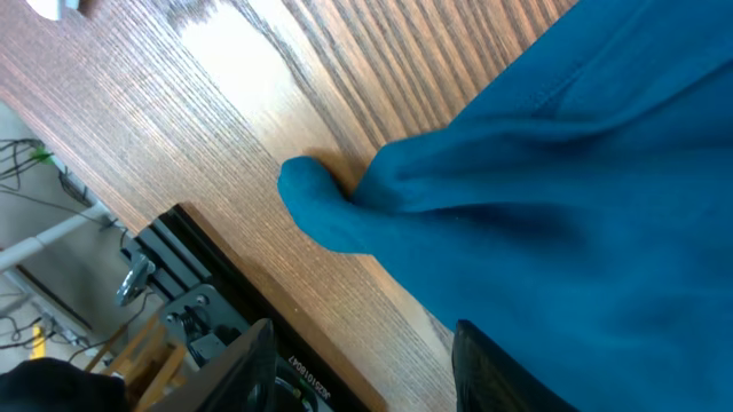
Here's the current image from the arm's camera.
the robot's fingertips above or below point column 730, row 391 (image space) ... above
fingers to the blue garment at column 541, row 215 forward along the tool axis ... 9.2cm
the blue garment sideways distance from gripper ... right 8.7cm
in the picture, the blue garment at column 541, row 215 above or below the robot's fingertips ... above
